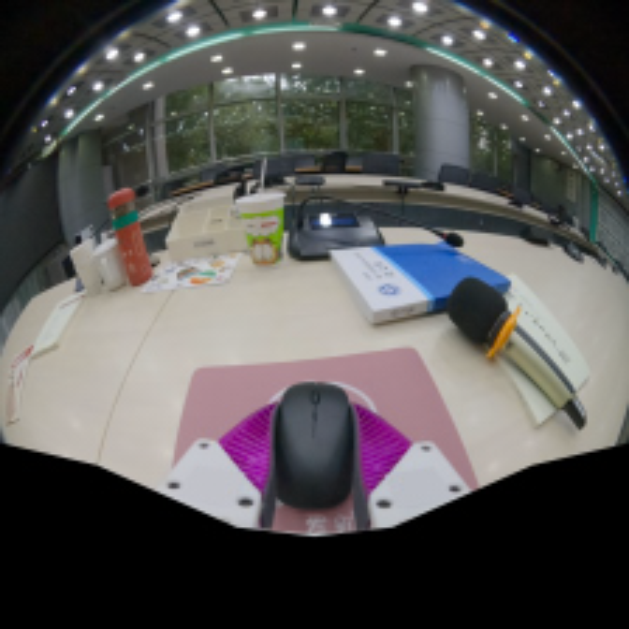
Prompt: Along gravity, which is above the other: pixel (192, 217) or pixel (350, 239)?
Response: Pixel (192, 217)

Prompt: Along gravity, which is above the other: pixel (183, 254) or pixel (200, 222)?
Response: Pixel (200, 222)

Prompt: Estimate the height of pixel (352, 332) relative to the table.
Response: 0 millimetres

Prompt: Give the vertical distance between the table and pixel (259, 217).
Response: 103 millimetres

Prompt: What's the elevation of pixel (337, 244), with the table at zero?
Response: 23 millimetres

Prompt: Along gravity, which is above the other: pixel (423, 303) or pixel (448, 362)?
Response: Pixel (423, 303)

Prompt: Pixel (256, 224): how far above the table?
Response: 90 millimetres

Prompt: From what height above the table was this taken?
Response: 204 millimetres

